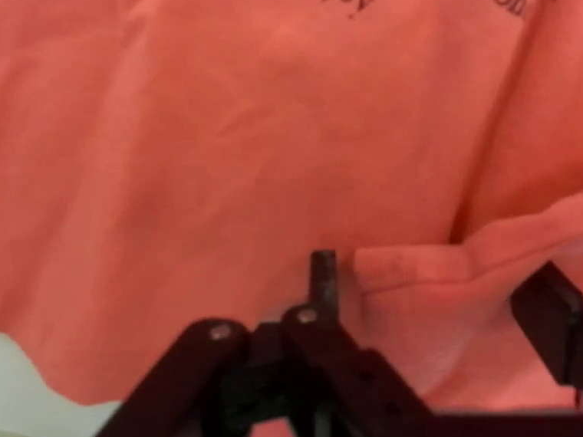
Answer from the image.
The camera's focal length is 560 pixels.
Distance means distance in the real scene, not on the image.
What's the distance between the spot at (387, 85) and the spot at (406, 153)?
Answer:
Roughly 1.9 centimetres in a straight line.
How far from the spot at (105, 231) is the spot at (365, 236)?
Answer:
It comes to 7.9 centimetres.
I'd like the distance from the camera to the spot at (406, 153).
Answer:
I'd estimate 15.3 centimetres.
